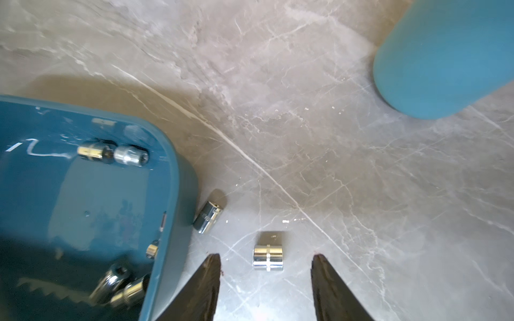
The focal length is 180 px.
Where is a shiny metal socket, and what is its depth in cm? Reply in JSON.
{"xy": [268, 255], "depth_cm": 15.9}
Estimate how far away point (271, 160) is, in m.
0.192
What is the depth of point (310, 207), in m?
0.181
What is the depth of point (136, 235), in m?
0.180
